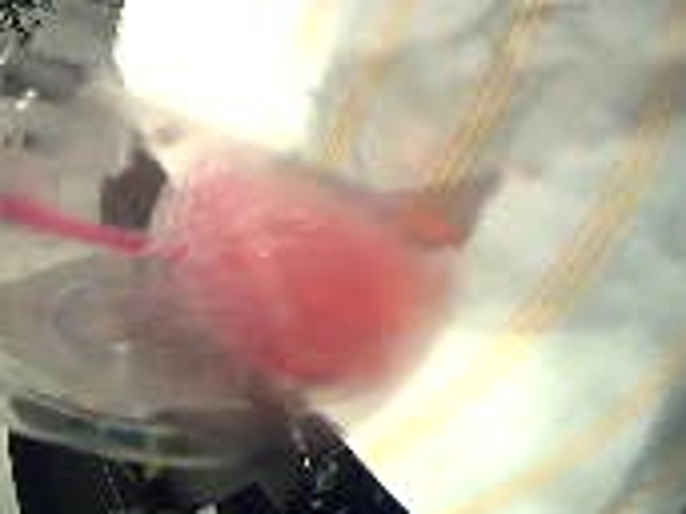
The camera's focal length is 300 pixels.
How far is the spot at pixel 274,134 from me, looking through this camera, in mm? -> 204 mm
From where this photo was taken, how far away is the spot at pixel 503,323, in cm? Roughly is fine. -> 13 cm
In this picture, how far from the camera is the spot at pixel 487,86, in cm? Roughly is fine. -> 11 cm
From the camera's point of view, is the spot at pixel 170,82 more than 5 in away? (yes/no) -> yes
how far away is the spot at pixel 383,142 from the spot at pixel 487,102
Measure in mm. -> 58 mm
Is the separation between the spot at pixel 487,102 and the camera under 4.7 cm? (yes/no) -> no
